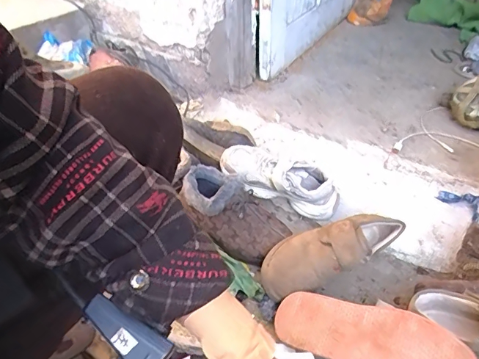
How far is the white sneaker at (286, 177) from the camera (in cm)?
78.5
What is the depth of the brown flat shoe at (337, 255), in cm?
67.9
